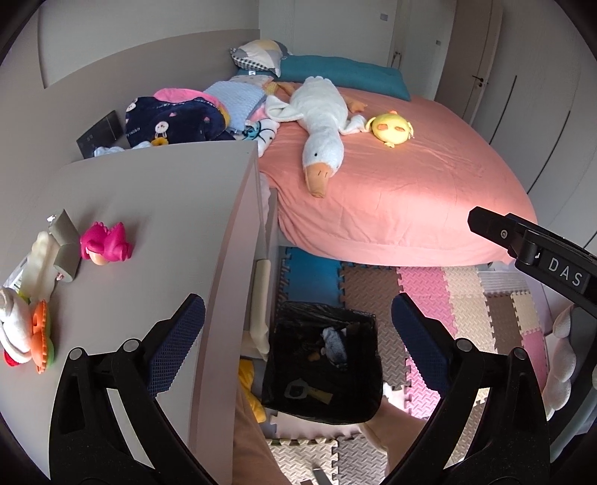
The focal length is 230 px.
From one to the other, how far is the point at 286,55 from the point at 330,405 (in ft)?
7.626

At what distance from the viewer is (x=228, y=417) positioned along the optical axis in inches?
8.26

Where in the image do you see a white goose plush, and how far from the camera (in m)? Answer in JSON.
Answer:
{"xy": [321, 123], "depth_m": 0.803}

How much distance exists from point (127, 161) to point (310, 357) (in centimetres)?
81.8

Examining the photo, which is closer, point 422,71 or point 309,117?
point 309,117

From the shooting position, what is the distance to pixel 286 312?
2.338ft

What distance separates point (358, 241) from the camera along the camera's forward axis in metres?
0.918

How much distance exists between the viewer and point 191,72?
82.5cm

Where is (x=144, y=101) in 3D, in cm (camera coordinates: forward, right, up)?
(44.9, -43.4, 37.8)

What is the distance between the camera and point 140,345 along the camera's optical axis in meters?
0.062

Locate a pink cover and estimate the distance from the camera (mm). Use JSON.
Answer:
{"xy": [410, 194], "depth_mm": 763}

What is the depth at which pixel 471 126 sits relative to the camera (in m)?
1.854

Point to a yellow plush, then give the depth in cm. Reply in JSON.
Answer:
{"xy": [392, 129], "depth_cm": 88.7}

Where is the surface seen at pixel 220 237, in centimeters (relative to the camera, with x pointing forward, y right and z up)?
(21.6, -7.7, 0.0)

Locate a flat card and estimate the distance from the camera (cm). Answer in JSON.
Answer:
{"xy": [299, 390], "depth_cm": 68.6}

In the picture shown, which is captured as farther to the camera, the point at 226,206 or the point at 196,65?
the point at 196,65

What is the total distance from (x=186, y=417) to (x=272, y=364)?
1.778ft

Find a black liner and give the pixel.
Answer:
[278,373]

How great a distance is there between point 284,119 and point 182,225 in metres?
0.810

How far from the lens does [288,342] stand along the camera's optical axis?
79.3 centimetres

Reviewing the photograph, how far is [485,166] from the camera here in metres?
0.950

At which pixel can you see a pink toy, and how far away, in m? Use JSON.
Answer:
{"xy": [105, 244], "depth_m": 0.166}

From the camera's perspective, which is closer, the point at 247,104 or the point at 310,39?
the point at 247,104
